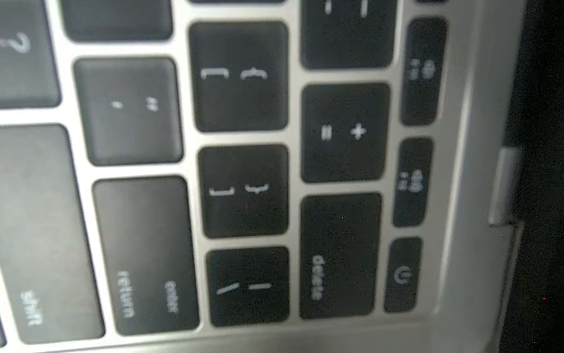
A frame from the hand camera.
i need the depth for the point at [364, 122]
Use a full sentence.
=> The camera sees the point at [364, 122] at a depth of 6.9 centimeters.
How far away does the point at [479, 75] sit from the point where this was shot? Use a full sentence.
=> The point at [479, 75] has a depth from the camera of 7.0 centimeters.
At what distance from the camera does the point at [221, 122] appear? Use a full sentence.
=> The camera depth at the point at [221, 122] is 6.5 centimeters.
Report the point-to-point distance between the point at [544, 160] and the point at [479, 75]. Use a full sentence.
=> Going straight from the point at [544, 160] to the point at [479, 75] covers 2.2 centimeters.
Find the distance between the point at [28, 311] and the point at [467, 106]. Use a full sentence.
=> A string stretched from the point at [28, 311] to the point at [467, 106] would measure 9.0 centimeters.
